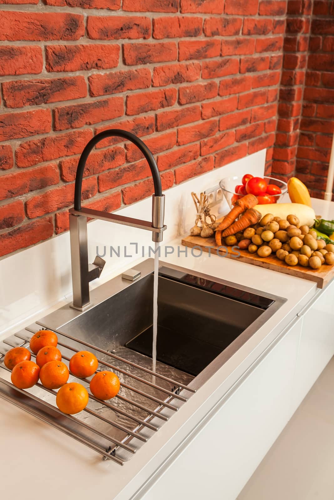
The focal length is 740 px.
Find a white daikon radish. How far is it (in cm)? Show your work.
Position in the image: (289, 210)
Edges: (255, 206), (315, 216)
Apparent size = √((315 − 255)² + (216 − 206)²) = 61 px
Physical size ≈ 18.5 cm
Distance = focal length × physical size ÷ apparent size = 740 × 18.5 ÷ 61 = 224.4 cm
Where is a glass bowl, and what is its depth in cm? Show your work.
Position in the image: (238, 181)
Edges: (221, 188), (287, 188)
Apparent size = 287 − 221 = 66 px
Physical size ≈ 21.8 cm
Distance = focal length × physical size ÷ apparent size = 740 × 21.8 ÷ 66 = 244.4 cm
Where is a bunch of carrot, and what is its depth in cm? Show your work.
Position in the image: (241, 222)
Edges: (216, 240), (257, 200)
Apparent size = √((257 − 216)² + (240 − 200)²) = 57 px
Physical size ≈ 17.2 cm
Distance = focal length × physical size ÷ apparent size = 740 × 17.2 ÷ 57 = 223.3 cm
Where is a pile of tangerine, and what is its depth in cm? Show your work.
Position in the image: (59, 372)
Edges: (7, 352), (115, 394)
Apparent size = √((115 − 7)² + (394 − 352)²) = 116 px
Physical size ≈ 24.7 cm
Distance = focal length × physical size ÷ apparent size = 740 × 24.7 ÷ 116 = 157.6 cm
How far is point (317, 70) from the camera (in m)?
2.70
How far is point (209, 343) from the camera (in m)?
2.04
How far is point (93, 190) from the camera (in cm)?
194.6
